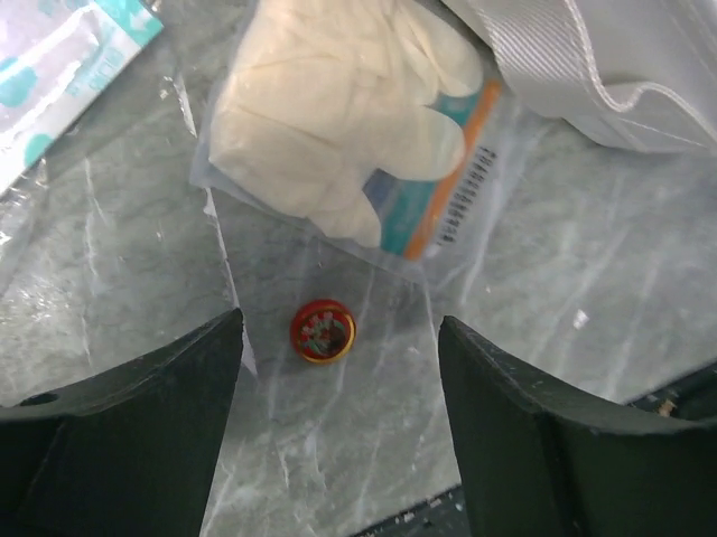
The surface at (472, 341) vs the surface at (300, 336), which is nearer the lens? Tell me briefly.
Closer: the surface at (472, 341)
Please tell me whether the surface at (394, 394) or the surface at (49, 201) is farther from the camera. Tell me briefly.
The surface at (394, 394) is further away.
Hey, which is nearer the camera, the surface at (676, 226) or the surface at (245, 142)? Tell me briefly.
The surface at (245, 142) is nearer the lens.
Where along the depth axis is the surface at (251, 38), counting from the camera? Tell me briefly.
It's 13.3 cm away.
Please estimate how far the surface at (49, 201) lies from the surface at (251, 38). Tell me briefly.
It comes to 7.9 cm.
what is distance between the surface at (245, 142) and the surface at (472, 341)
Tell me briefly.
Looks like 9.1 cm.
